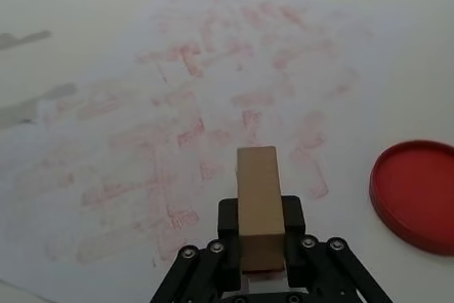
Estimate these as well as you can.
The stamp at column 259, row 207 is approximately 18 millimetres in width.
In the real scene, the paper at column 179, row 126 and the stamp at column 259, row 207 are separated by 99 millimetres, point to point.
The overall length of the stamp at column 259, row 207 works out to 51 millimetres.
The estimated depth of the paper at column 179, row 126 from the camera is 240 millimetres.
